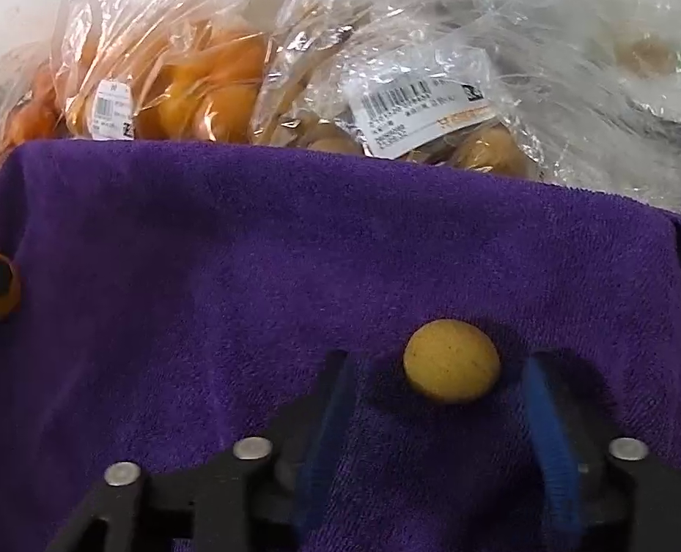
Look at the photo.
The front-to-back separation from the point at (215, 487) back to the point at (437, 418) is 49 millimeters.
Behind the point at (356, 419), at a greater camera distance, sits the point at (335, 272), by 24 millimeters.
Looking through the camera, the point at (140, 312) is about 173 millimeters away.
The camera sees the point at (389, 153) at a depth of 147 millimeters.
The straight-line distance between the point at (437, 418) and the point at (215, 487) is 70 millimeters.
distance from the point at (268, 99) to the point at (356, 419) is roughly 128 millimeters
